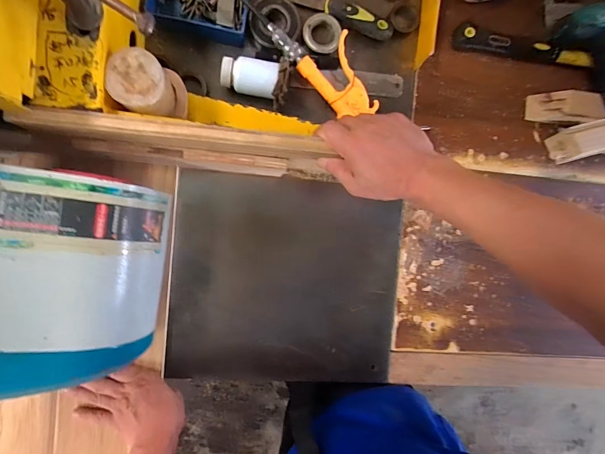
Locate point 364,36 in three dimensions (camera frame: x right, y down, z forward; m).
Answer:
(0.096, -0.302, 0.549)

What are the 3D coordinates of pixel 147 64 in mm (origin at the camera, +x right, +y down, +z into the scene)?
(-173, -180, 369)

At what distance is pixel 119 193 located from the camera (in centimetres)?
36.7

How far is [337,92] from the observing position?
1.713ft

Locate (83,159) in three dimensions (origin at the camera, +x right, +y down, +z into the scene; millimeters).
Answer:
(-306, -95, 459)

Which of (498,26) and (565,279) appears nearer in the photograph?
(565,279)

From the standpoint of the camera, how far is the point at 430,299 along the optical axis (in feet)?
1.941

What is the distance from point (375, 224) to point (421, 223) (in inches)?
3.04

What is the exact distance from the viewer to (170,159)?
0.427 m

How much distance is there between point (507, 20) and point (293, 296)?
57.7 cm

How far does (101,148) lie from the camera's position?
1.355ft

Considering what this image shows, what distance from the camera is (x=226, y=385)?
1375 millimetres

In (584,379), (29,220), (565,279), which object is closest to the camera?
(565,279)

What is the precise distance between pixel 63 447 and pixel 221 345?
0.265 m

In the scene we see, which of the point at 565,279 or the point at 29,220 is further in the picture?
the point at 29,220

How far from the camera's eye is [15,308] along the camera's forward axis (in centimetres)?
32.3

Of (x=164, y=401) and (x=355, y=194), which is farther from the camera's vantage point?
(x=164, y=401)

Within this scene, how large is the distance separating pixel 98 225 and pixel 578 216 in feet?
1.470

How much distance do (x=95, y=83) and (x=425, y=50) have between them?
47.0 cm

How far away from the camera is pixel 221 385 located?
1.369 m

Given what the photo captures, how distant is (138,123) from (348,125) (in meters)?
0.233

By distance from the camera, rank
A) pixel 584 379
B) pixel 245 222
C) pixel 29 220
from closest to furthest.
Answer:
1. pixel 29 220
2. pixel 245 222
3. pixel 584 379

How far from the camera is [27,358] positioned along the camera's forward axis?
1.229ft
